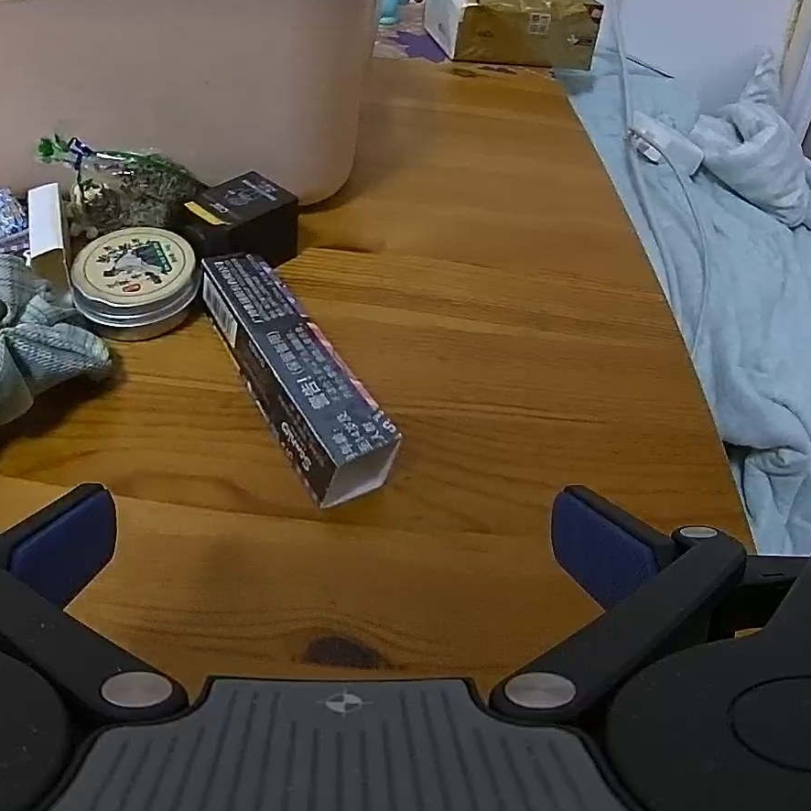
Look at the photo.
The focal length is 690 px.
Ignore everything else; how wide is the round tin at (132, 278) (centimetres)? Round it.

5 cm

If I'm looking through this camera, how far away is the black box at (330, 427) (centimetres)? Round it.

21 cm

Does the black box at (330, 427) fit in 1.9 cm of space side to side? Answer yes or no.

no

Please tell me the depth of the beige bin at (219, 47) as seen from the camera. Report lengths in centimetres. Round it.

27 cm

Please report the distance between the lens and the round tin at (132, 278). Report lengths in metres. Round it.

0.26 m

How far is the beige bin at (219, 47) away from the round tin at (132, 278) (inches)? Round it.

4 in

